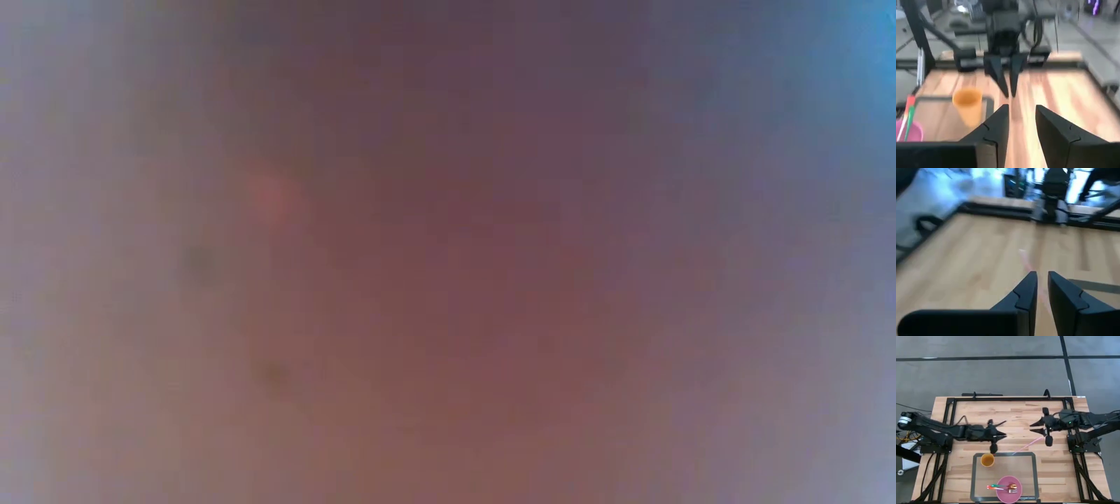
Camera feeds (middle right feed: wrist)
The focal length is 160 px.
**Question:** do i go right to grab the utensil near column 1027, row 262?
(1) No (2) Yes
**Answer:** (1) No

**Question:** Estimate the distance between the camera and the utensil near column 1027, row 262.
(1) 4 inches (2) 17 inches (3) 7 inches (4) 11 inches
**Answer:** (2) 17 inches

